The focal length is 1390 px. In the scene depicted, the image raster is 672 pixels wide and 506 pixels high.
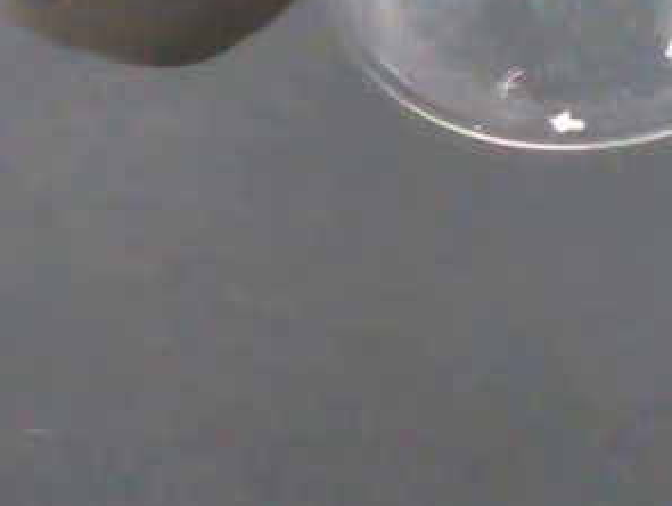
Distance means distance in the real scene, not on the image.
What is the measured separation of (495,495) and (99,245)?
127 millimetres

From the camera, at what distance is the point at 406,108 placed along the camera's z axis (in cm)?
36.5

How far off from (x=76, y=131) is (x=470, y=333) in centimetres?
13.3

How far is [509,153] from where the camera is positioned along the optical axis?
34.7 centimetres

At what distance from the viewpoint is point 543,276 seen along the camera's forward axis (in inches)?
12.63

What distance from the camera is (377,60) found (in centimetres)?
37.0

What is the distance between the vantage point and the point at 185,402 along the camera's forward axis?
0.318 metres

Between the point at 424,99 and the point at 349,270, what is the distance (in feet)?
0.182

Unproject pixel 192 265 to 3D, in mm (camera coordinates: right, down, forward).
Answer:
(-36, 3, 344)

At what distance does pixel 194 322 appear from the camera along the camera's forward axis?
333 mm

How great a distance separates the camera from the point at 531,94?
0.356 meters

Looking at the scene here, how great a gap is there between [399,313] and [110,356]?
0.070 meters

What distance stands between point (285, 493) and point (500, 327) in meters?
0.062

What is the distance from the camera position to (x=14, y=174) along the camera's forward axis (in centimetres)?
37.8

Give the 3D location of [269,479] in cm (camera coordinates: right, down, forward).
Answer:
(-1.4, 5.0, 30.1)

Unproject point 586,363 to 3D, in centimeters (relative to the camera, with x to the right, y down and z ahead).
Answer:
(5.5, 2.4, 30.4)

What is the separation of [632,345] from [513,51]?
0.092m

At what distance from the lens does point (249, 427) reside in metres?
0.311
